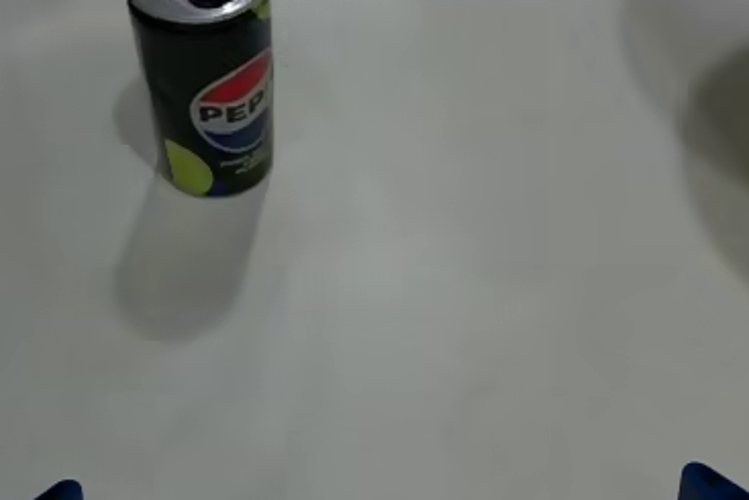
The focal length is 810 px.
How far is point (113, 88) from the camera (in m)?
0.38
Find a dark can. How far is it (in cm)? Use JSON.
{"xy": [201, 21], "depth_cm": 27.2}
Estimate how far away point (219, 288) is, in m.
0.33
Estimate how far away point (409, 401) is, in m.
0.31
